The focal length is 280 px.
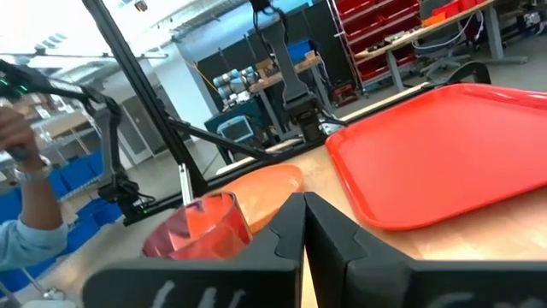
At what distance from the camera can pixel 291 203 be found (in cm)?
9.3

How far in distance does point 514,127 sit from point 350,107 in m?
3.555

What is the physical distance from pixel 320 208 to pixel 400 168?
0.411m

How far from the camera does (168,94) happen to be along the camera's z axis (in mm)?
4927

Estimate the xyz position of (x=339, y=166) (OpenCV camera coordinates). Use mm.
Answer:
(123, 20, 524)

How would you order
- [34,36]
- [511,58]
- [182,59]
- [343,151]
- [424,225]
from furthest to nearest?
[182,59] > [34,36] > [511,58] > [343,151] > [424,225]

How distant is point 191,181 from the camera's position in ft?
2.512

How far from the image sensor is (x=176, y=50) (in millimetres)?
4729

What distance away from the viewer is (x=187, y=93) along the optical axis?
4893 millimetres

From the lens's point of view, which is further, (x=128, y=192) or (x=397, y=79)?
(x=397, y=79)

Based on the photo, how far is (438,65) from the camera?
359.1cm

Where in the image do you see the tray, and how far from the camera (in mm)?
(444, 146), 455 mm

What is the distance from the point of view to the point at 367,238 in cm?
6.7

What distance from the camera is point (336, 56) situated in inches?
162.35

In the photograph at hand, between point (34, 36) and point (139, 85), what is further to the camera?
point (34, 36)

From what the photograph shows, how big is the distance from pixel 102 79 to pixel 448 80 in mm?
5227

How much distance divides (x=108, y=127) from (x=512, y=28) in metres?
4.594

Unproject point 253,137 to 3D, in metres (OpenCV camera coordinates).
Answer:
(-0.196, -0.168, 2.539)
